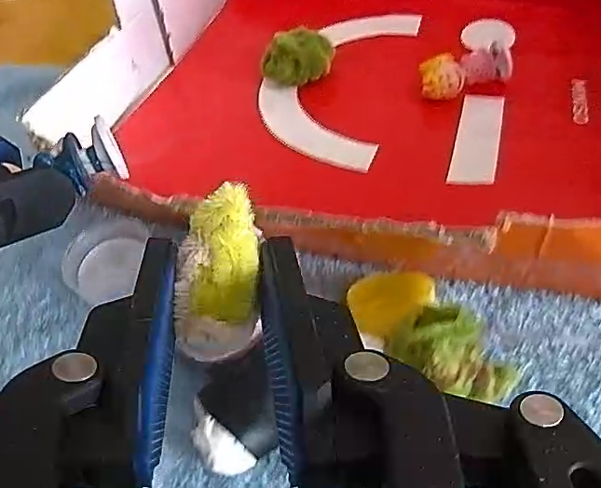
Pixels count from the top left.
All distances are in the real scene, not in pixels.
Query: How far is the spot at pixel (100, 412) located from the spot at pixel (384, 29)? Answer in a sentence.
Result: The spot at pixel (100, 412) and the spot at pixel (384, 29) sit about 0.299 m from each other.
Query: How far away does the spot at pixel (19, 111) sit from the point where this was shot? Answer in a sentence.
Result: By my estimate, the spot at pixel (19, 111) is 0.322 m from the camera.
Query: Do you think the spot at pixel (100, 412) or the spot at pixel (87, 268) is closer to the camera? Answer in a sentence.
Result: The nearer to the camera, of the spot at pixel (100, 412) and the spot at pixel (87, 268), is the spot at pixel (100, 412).
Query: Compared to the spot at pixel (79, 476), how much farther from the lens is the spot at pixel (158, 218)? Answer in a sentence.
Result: The difference in camera distance, the spot at pixel (158, 218) minus the spot at pixel (79, 476), is 0.165 m.
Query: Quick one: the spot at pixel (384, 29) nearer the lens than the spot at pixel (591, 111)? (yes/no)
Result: no
